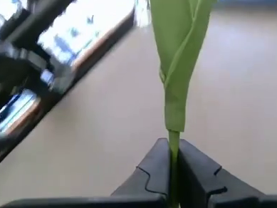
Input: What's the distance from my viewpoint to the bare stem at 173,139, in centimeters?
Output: ~9.3 cm.
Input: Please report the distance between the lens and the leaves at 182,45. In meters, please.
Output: ~0.087 m.
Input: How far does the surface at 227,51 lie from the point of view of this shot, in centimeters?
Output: ~32.6 cm.
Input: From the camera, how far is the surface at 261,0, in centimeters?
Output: ~34.0 cm.
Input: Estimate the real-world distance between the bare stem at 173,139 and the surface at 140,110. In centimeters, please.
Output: ~27.3 cm.
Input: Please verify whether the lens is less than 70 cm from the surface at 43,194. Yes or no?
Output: Yes.
